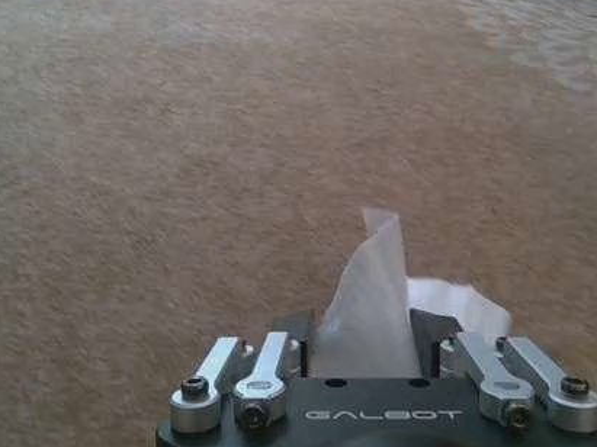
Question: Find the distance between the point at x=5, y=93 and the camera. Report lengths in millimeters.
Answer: 391 millimeters from the camera.

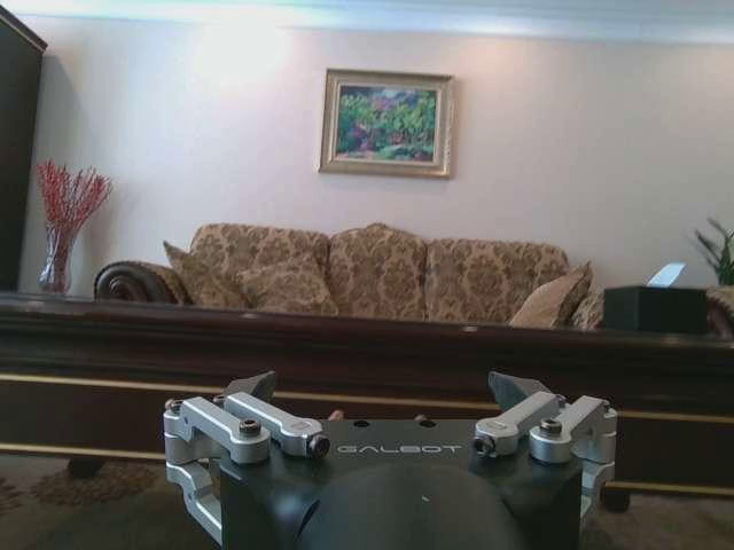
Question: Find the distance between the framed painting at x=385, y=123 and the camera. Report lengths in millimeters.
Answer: 2814 millimeters from the camera.

